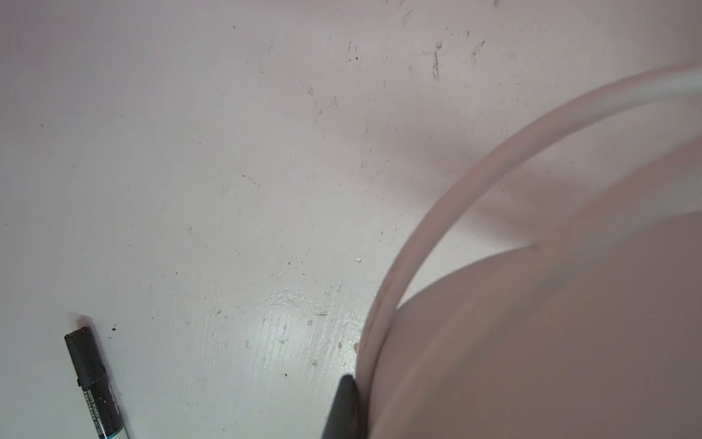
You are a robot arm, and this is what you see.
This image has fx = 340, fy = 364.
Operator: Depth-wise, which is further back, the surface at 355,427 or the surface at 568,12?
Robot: the surface at 568,12
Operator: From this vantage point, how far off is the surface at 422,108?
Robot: 0.228m
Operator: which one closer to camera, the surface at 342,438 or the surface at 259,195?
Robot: the surface at 342,438
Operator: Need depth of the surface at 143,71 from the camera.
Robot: 0.241m
